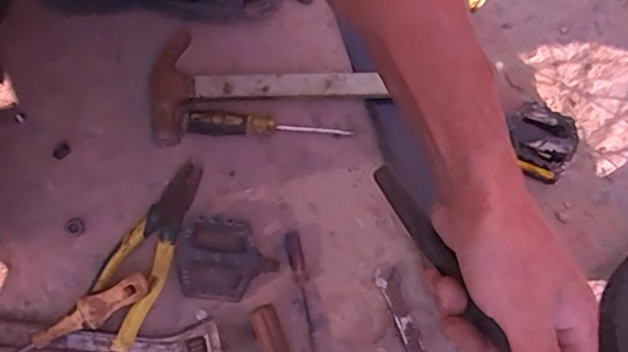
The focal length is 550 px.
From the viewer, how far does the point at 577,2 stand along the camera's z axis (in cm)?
73.9

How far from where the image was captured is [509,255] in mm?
309

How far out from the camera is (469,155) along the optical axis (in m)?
0.331

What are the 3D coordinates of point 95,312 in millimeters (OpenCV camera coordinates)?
(-205, 128, 505)

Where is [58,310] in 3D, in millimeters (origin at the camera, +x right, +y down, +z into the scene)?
(-254, 134, 532)

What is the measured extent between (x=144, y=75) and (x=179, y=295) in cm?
24.6

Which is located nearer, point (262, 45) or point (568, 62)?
point (262, 45)

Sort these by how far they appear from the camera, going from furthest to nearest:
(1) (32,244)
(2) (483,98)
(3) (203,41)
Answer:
1. (3) (203,41)
2. (1) (32,244)
3. (2) (483,98)

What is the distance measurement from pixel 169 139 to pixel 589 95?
0.514 meters

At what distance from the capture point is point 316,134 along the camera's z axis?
24.98 inches

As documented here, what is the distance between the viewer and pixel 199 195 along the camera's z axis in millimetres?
585

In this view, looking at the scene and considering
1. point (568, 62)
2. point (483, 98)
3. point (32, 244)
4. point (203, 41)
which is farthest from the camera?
point (568, 62)

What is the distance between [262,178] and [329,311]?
160 millimetres

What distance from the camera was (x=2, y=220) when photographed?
1.791ft

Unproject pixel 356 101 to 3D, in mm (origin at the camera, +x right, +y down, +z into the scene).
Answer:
(47, -86, 640)

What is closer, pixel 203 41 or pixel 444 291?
pixel 444 291

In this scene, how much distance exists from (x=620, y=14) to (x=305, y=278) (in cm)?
53.7

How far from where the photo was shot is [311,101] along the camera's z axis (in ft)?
2.044

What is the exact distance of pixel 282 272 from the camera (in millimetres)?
585

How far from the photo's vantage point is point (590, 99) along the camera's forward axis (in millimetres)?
712

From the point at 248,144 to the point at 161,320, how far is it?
21.0 centimetres
